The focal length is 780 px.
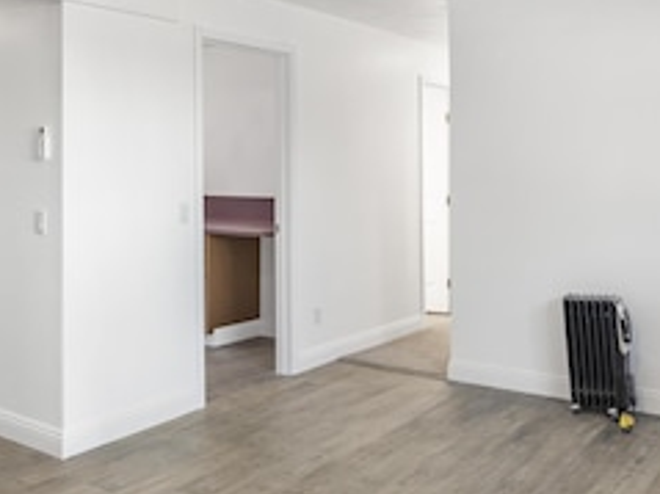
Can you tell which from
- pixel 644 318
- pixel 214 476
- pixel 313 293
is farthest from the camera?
pixel 313 293

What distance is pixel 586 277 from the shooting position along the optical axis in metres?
4.52

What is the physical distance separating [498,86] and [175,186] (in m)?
2.04

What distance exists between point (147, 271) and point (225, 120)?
8.57ft

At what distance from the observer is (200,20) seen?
14.4 ft

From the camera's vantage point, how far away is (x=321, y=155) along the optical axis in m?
5.32

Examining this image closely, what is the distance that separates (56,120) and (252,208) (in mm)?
2776

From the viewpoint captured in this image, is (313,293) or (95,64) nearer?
(95,64)

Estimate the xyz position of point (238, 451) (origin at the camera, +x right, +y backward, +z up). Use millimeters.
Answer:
(-439, -3932, -967)

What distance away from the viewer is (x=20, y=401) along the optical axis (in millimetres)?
4087

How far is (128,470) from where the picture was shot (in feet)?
12.2

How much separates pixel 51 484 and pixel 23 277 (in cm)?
103

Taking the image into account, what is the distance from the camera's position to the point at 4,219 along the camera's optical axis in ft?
13.4

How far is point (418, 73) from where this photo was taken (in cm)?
636

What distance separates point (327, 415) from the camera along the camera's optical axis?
4.45 meters

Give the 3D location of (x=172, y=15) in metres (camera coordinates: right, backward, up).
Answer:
(-0.86, -4.17, 1.28)

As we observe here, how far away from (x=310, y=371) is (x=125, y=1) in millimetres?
2672

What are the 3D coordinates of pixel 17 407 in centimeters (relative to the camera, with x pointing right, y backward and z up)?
(-158, -410, -79)

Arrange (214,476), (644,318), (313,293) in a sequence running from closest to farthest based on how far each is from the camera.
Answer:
(214,476) < (644,318) < (313,293)

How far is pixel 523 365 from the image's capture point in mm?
4819

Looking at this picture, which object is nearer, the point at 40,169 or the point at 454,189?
the point at 40,169

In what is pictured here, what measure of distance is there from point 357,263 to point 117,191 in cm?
220

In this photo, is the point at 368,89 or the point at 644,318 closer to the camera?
the point at 644,318
